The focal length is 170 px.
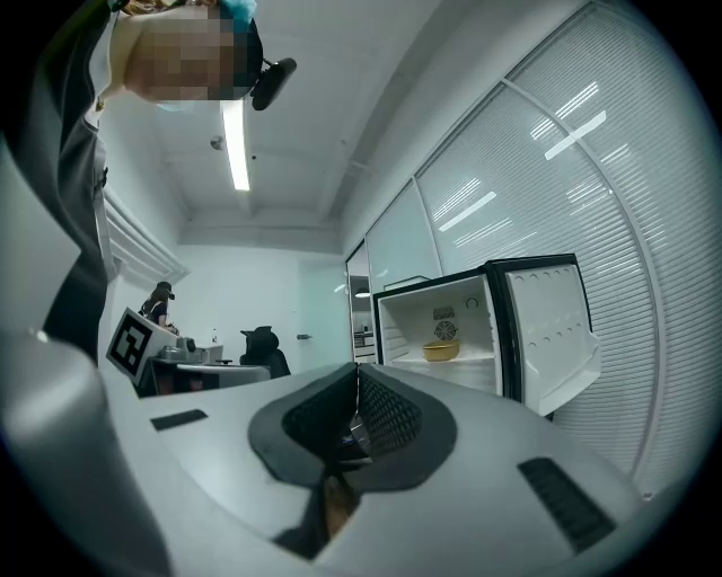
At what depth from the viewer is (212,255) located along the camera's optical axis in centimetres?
221.5

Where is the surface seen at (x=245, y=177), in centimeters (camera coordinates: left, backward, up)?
(136.5, -158.9, 126.3)

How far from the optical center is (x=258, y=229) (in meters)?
2.649

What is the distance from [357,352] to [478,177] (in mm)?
2690

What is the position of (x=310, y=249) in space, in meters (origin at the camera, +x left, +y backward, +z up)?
(0.898, -2.949, 0.621)

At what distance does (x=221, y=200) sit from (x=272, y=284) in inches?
68.29

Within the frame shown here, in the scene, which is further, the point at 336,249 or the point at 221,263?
the point at 336,249

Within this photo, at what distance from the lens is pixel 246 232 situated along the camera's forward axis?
254.2 centimetres

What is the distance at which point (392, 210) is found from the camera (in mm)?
1758

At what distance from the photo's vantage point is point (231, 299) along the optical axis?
2199mm

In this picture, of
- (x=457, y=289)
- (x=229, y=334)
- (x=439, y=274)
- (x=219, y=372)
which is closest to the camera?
(x=219, y=372)

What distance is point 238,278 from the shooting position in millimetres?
2318

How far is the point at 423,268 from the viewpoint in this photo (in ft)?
4.427

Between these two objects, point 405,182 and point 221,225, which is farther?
point 221,225

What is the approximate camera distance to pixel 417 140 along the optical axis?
1.285 metres

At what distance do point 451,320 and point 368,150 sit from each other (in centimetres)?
247.8

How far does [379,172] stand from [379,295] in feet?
6.429

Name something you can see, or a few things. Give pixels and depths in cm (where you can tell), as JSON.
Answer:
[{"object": "container", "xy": [442, 349], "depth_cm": 50.0}, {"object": "open fridge door", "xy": [554, 328]}]
